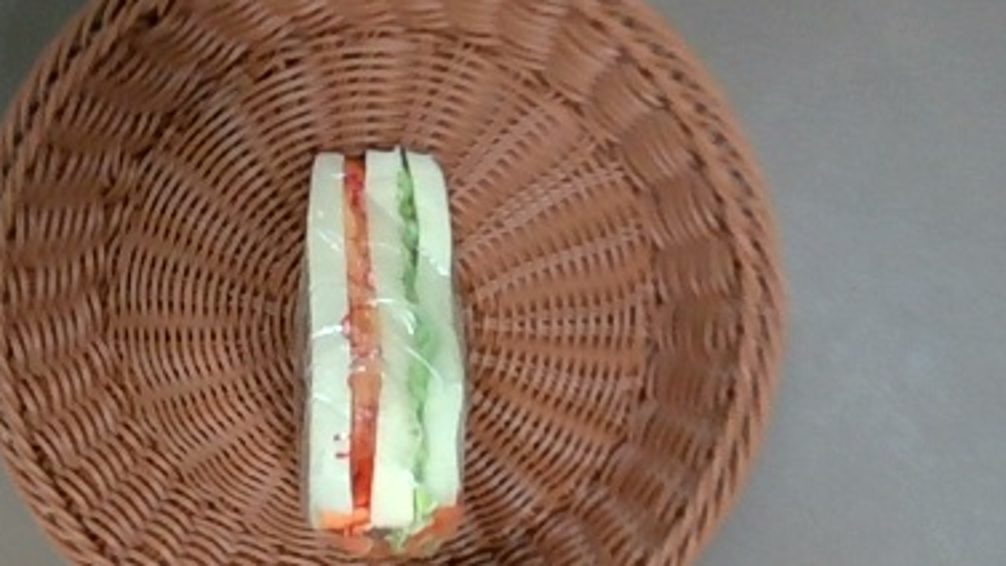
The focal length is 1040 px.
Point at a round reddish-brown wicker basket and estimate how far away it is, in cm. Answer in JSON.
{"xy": [113, 479], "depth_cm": 41.5}
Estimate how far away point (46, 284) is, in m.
0.396
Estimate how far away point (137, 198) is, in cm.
40.8
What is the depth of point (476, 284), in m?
0.399
